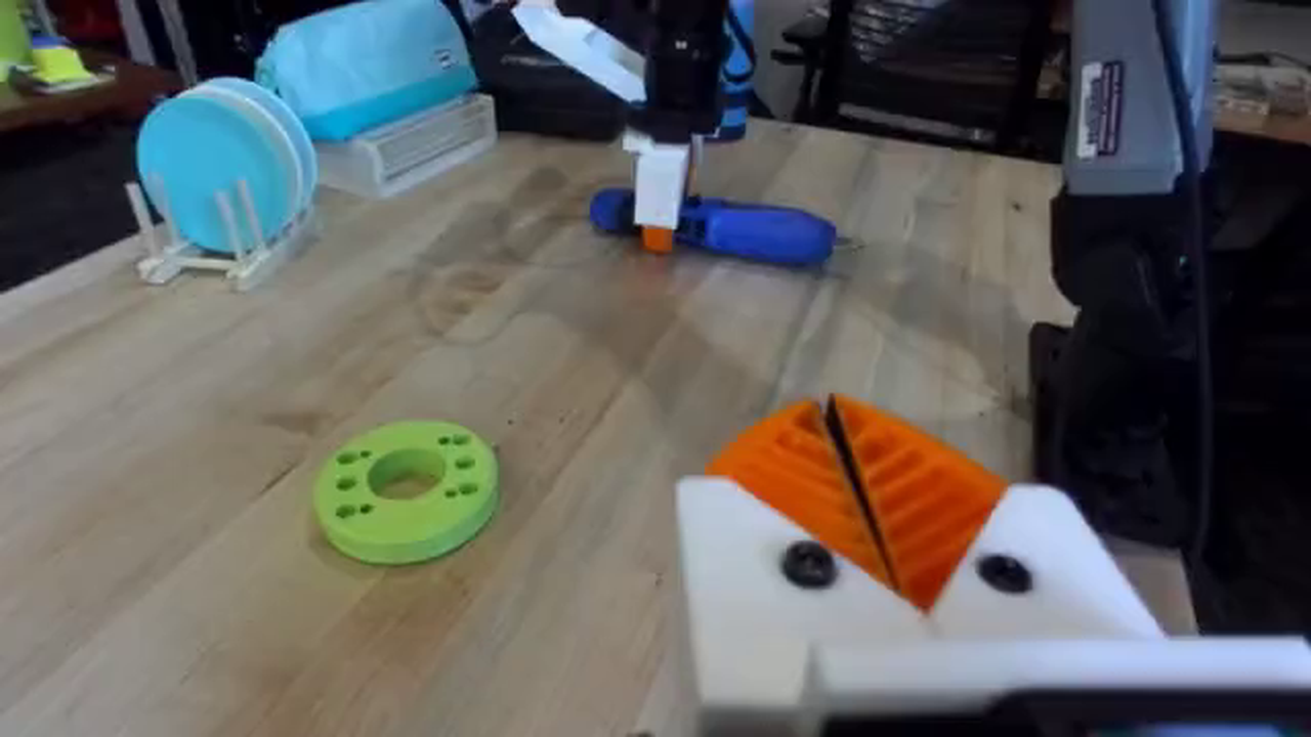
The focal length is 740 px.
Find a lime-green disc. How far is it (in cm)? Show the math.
Location: (406, 494)
Edge pixels: (314, 493), (496, 493)
Size in pixels = 496 - 314 = 182 px
Physical size ≈ 8.9 cm
Depth = focal length · physical size / size in pixels = 740 · 8.9 / 182 = 36.2 cm
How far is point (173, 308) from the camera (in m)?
0.54
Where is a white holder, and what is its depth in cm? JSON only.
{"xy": [248, 267], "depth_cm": 56.1}
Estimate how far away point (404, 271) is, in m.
0.59
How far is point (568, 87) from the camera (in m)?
0.82
